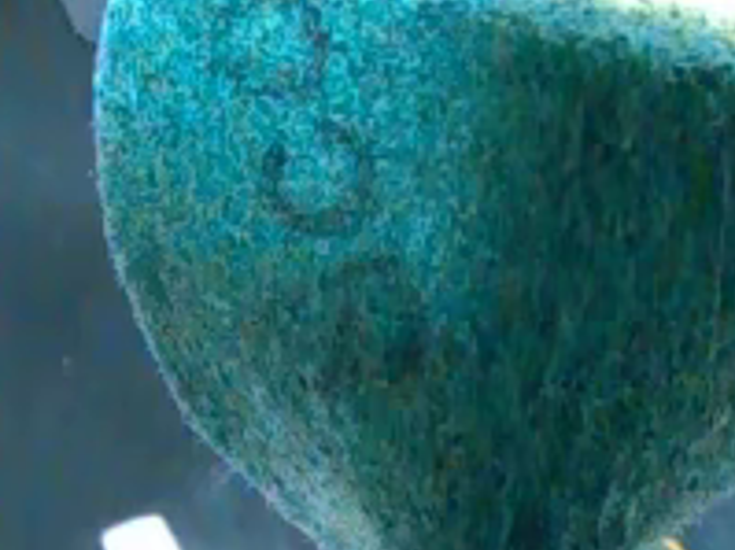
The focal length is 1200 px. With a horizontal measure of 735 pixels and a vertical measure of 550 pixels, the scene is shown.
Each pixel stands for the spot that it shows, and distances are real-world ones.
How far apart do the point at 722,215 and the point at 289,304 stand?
0.094ft

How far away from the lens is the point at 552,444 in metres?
0.075

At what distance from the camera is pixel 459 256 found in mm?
74

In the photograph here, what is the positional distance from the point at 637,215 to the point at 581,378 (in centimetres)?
1.1

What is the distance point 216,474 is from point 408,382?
0.207m

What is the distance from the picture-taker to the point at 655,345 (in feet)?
0.238

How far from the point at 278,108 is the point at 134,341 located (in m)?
0.206

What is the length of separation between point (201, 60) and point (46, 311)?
0.684 feet

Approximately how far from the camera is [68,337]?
27.7 centimetres

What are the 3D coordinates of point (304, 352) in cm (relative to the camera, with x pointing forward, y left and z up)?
(8.1, 0.4, -0.5)

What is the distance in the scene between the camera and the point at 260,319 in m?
0.082

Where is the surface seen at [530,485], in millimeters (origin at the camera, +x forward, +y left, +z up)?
(76, -10, -13)

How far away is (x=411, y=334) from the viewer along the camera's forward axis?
0.076 m

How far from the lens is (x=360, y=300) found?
7.8 cm

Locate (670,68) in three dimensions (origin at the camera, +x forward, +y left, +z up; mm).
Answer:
(68, -18, 12)

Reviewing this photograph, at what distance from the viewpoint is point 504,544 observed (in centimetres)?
7.7

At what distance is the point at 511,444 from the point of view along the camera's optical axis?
0.248 feet
